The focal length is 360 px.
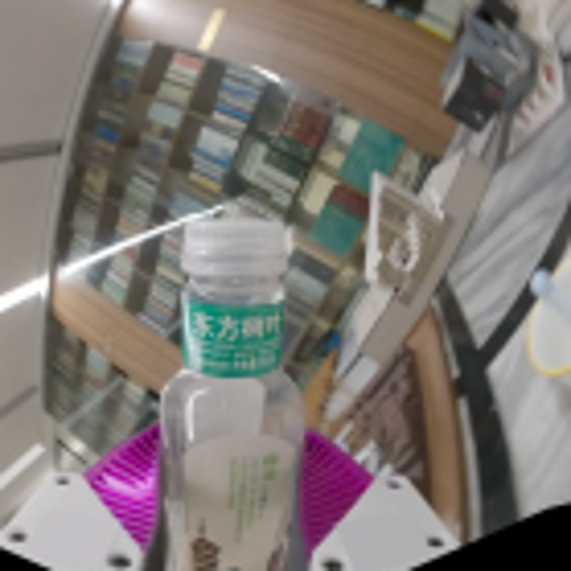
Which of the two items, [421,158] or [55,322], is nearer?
[421,158]

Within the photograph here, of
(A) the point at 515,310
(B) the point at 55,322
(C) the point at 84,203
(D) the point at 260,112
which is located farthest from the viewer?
(B) the point at 55,322

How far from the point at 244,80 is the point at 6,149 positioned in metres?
1.93

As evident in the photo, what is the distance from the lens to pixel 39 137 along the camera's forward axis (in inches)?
89.49

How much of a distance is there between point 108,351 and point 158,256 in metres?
1.29

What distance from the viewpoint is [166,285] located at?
284.1 cm

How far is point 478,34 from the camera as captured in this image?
486 mm

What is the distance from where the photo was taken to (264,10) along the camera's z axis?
73.59 inches

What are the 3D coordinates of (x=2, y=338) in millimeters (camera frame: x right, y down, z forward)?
(-3024, 592, 2959)

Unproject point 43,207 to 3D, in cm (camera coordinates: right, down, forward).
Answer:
(-221.5, -74.2, 272.5)

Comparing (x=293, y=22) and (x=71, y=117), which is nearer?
(x=293, y=22)

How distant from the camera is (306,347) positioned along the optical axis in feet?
9.15

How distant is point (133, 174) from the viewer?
2.55 metres

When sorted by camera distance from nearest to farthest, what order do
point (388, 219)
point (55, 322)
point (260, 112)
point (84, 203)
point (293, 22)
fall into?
1. point (388, 219)
2. point (293, 22)
3. point (260, 112)
4. point (84, 203)
5. point (55, 322)

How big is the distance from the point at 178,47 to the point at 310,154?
1265mm

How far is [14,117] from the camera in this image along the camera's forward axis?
1.93 meters

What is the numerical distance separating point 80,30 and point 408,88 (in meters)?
2.51

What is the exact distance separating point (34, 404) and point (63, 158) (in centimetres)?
377.3

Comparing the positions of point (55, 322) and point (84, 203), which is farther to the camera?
point (55, 322)

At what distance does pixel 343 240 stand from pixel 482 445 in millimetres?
2105

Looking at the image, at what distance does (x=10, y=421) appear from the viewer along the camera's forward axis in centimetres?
368.2

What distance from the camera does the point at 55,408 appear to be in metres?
4.14

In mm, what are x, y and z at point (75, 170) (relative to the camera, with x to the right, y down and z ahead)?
(-1819, -1040, 2675)
